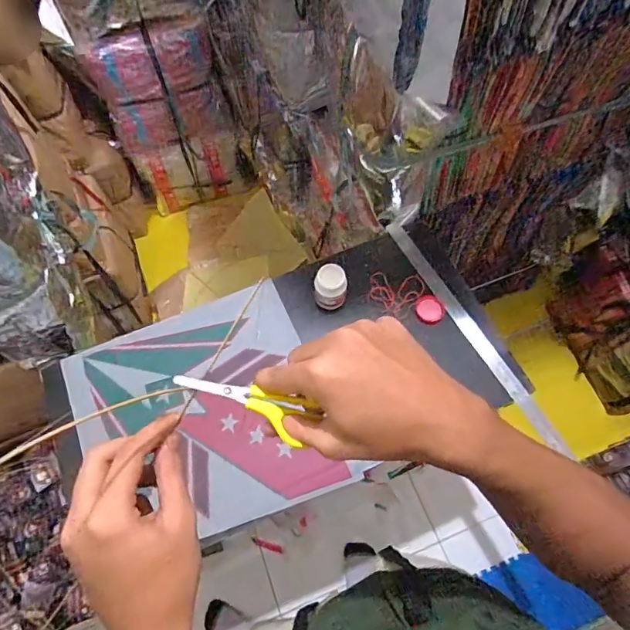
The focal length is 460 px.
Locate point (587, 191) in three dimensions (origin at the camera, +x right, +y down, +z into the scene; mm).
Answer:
(678, -308, 1137)

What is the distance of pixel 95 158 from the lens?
1.496m

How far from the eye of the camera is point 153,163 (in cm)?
163.8

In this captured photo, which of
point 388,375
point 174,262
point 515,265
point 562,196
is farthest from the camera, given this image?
point 174,262

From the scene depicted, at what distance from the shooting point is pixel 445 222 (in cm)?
104.2

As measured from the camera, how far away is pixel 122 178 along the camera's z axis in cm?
163.5

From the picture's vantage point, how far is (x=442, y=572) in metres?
0.493

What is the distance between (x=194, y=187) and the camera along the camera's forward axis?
177.5cm

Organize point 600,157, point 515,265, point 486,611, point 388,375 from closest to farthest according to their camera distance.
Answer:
1. point 388,375
2. point 486,611
3. point 600,157
4. point 515,265

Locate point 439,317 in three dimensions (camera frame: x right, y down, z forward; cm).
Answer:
(23.4, 0.5, 85.9)

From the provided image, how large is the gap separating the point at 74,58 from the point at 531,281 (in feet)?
5.348

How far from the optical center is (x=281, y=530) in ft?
4.500

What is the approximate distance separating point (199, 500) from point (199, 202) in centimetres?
136.1

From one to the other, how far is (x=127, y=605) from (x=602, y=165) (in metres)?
1.232

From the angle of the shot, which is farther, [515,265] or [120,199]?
[120,199]

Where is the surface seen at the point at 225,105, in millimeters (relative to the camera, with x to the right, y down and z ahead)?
(-306, -719, 1569)

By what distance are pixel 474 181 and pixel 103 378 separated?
0.845m

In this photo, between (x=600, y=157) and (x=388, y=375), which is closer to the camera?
(x=388, y=375)

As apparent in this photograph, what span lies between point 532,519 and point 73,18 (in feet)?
5.034

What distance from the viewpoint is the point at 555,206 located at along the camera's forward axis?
1.215 meters

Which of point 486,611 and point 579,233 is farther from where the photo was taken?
point 579,233

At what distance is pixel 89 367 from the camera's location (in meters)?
0.848

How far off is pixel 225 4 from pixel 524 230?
104.6 centimetres
